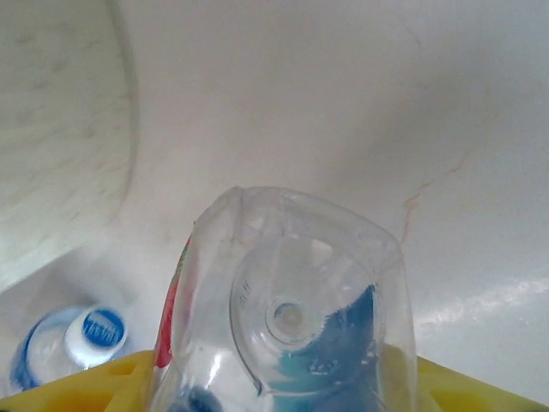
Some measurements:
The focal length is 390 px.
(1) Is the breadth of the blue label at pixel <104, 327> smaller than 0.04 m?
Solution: Yes.
